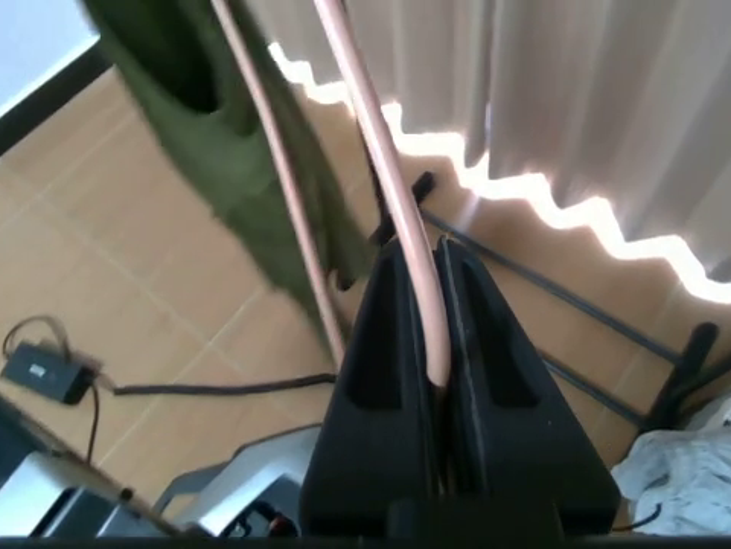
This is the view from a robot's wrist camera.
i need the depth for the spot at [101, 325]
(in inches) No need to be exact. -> 49
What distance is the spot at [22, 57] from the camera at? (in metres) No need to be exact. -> 1.56
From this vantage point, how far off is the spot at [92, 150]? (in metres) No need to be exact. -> 1.46
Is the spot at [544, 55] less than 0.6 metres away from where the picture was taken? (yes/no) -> no
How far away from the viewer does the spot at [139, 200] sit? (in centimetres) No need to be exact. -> 137
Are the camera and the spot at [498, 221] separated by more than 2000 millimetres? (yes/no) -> no
